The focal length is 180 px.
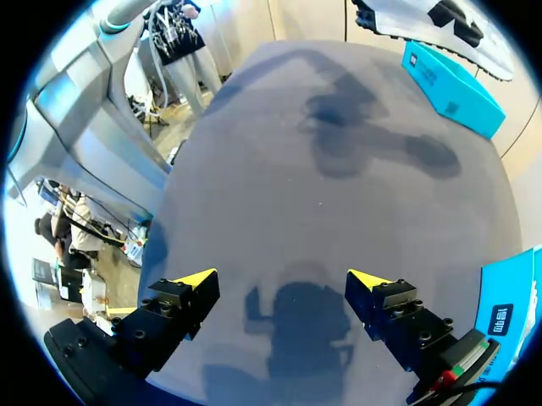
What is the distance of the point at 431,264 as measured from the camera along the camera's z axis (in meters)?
0.188

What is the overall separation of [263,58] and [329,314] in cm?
76.8

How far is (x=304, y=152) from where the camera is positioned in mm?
287

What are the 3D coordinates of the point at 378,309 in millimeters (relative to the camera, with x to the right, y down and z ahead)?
(42, 45, 61)

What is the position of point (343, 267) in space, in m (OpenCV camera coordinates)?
(0.078, 0.077, 0.212)

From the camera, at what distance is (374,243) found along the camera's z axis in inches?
8.56

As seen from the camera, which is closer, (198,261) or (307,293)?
(307,293)

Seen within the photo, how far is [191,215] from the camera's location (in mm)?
272

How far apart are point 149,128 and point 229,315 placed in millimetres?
2433

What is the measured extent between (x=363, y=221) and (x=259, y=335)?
8.34 inches

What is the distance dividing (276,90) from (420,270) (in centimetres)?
48.1

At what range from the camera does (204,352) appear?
18.3 centimetres

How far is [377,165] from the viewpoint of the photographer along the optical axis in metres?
0.261

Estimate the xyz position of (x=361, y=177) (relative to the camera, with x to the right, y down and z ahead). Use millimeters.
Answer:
(122, -48, 257)

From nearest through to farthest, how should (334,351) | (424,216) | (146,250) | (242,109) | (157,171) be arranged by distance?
(334,351), (424,216), (146,250), (242,109), (157,171)

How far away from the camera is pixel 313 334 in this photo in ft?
0.602

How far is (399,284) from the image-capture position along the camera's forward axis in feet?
0.220

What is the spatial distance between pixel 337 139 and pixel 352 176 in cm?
8.1

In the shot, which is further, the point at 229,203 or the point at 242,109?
the point at 242,109

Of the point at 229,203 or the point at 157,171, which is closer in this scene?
the point at 229,203

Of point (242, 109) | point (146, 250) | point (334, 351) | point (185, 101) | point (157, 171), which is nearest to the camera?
point (334, 351)

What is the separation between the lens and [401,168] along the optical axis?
25.3 cm

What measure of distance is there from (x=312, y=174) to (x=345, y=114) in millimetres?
170
